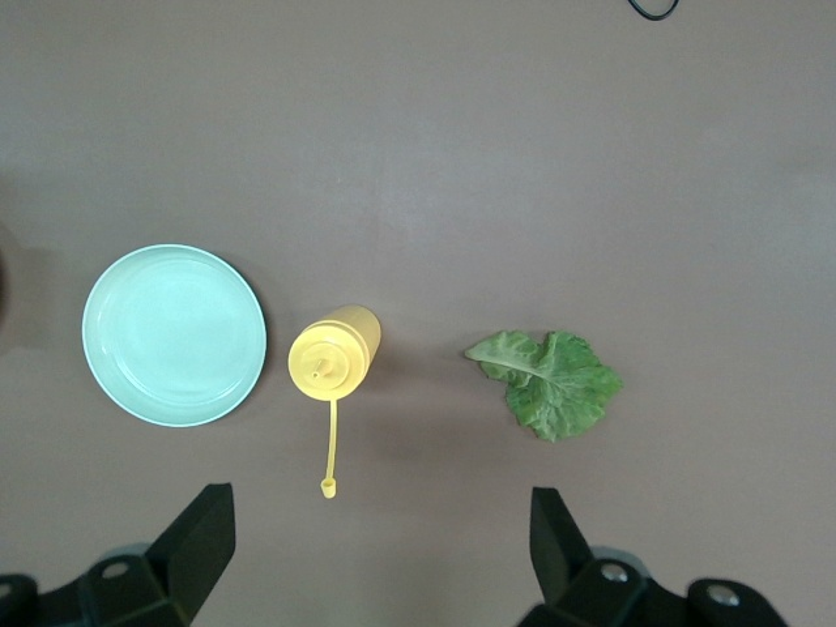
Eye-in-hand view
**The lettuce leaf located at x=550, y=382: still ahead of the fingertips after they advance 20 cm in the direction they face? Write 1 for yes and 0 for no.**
1

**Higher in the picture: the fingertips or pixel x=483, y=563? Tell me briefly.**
The fingertips are higher in the picture.

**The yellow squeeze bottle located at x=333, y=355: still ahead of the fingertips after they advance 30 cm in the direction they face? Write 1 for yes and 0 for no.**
0

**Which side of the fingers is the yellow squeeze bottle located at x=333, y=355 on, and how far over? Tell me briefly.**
Approximately 5.6 cm left.

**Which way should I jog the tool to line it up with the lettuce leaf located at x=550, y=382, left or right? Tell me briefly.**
Right for the lettuce leaf located at x=550, y=382.

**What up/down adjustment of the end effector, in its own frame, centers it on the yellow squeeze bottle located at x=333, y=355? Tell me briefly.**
0.1 cm up.

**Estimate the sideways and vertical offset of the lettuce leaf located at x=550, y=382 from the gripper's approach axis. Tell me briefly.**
Shift 15.5 cm right and 5.7 cm down.

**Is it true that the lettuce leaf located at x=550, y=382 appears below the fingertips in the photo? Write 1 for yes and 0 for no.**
0.

